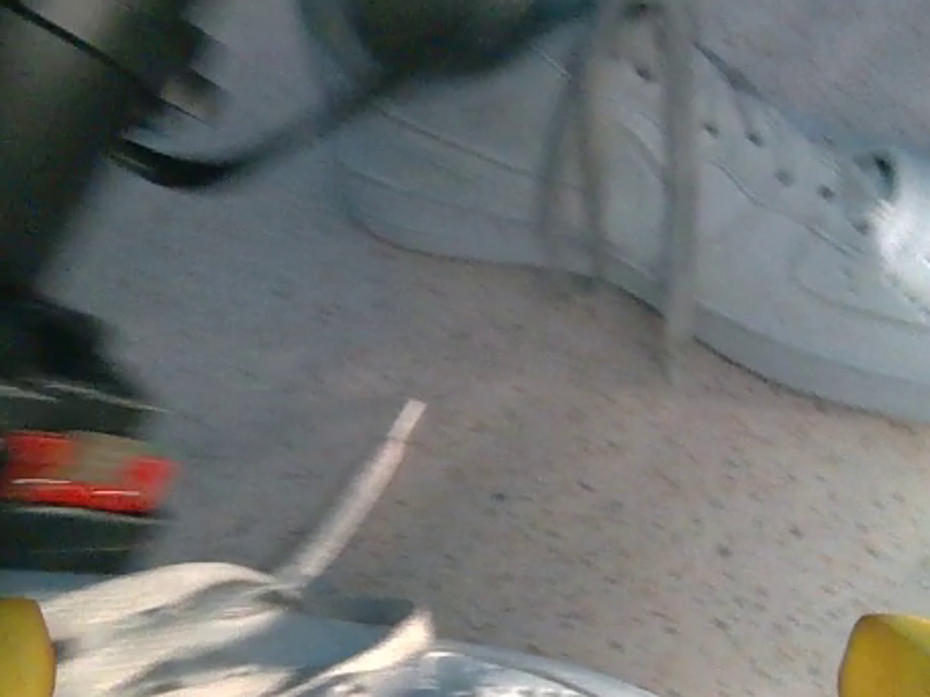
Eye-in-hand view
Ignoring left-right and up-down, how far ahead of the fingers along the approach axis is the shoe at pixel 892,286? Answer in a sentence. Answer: Along the tool axis, the shoe at pixel 892,286 sits beyond the tool tip by 0.147 m.
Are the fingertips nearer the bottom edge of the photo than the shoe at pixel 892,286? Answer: Yes.
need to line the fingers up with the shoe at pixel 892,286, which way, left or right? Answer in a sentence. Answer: To reach the shoe at pixel 892,286, the hand has to go right.
